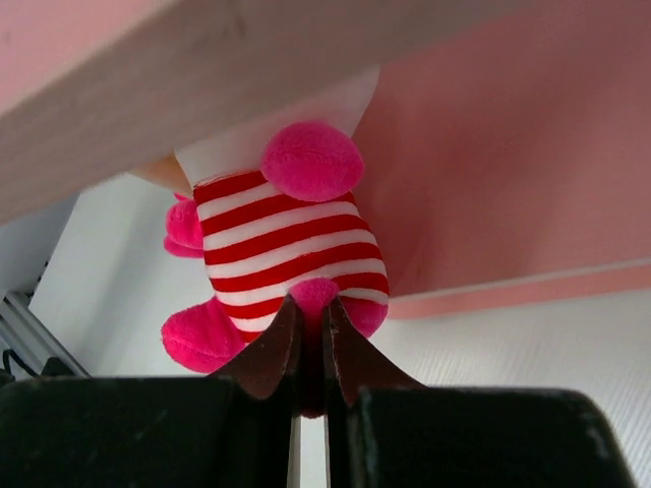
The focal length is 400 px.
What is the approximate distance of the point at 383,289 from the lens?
0.151 m

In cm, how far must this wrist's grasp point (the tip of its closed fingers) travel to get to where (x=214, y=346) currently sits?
4.9

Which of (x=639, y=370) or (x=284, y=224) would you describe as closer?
(x=284, y=224)

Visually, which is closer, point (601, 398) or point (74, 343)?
point (601, 398)

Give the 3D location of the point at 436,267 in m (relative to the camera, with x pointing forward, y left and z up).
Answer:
(0.180, -0.050, -0.009)

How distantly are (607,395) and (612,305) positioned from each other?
67 mm

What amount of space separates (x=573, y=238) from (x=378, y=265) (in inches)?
3.14

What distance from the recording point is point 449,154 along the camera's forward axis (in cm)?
18.9

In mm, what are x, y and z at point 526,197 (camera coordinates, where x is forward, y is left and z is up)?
(168, -85, 21)

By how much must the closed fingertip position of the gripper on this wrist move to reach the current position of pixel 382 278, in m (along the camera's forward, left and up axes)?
(0.002, -0.025, 0.009)

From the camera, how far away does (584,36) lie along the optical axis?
0.555 feet

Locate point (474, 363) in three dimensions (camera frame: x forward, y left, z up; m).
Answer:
(0.338, -0.127, -0.099)

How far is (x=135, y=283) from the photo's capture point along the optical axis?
0.559m

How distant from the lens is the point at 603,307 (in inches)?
11.95

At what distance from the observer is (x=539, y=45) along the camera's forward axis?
0.178 m

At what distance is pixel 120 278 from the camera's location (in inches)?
22.69

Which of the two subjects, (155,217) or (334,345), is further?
(155,217)

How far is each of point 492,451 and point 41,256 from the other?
2.838 ft

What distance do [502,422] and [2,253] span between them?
86.8cm

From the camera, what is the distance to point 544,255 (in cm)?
16.1

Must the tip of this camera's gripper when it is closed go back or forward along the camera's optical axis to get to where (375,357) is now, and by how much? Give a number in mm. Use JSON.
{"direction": "back", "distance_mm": 61}

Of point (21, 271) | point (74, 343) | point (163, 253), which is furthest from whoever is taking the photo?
point (21, 271)

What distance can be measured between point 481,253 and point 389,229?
45 millimetres

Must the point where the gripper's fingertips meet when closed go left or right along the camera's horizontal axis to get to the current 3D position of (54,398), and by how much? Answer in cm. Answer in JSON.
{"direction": "left", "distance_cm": 1.9}

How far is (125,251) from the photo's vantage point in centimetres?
58.3

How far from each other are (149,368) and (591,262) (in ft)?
1.682

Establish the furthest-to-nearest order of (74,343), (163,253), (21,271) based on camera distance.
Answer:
(21,271), (74,343), (163,253)
